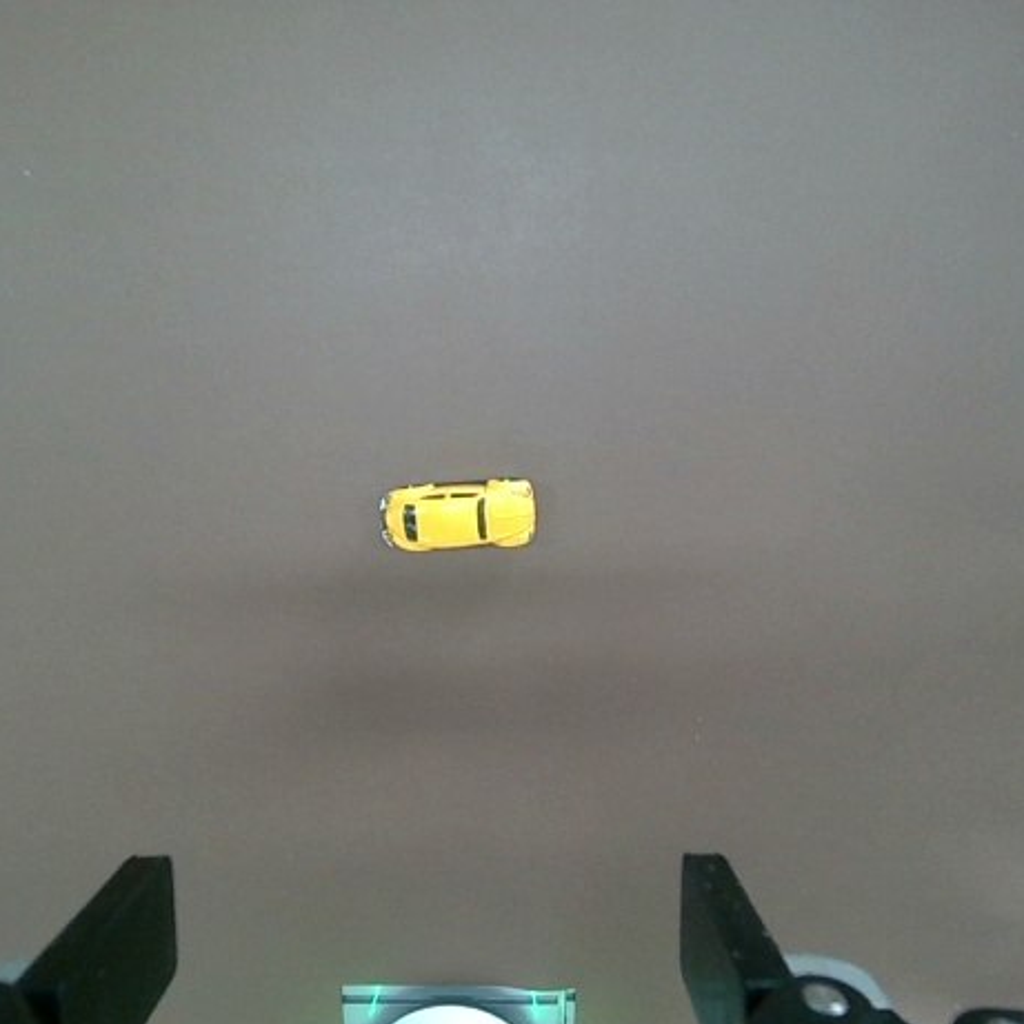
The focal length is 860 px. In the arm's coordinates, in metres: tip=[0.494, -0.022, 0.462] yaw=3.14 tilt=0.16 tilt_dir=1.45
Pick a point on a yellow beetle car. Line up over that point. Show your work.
Yellow beetle car: pixel (429, 516)
Spot straight below the gripper: (481, 468)
Error right in the picture ≈ -0.036 m
Error up in the picture ≈ -0.027 m
Picture right, in the arm's axes = (cos(yaw), sin(yaw)) = (cos(3.14), sin(3.14)) = (-1.000, 0.002)
Picture up, in the arm's axes = (-sin(yaw), cos(yaw)) = (-0.002, -1.000)
Move = error right · picture right + error up · picture up = -0.036 · (-1.000, 0.002) + (-0.027) · (-0.002, -1.000) = (0.036, 0.027) m
Goal = tip + move = (0.494, -0.022) + (0.036, 0.027) = (0.530, 0.005) m
Distance to move = √(0.036² + 0.027²) = 0.045 m
Lined up before moving (within 0.02 m)? 0.045 ≥ 0.02, so no
